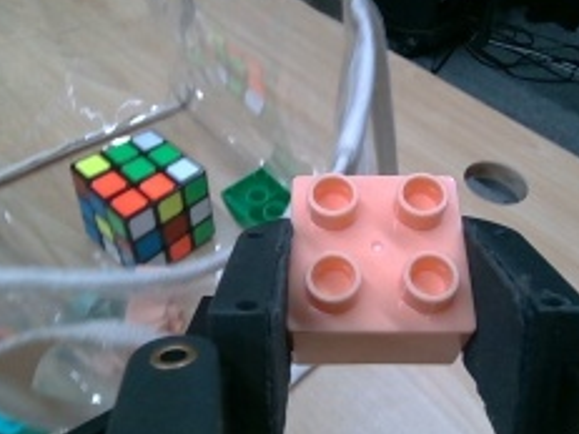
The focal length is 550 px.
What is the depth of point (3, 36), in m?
0.489
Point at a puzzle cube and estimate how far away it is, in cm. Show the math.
Pixel: (141, 184)
Edges: (84, 214), (206, 185)
Apparent span = sqrt((206 - 84)^2 + (214 - 185)^2) = 125 px
Physical span ≈ 7.2 cm
Distance from the camera = focal length * physical span / apparent span = 550 * 7.2 / 125 = 31.7 cm
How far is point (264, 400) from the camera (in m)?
0.074
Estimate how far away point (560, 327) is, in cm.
7.1
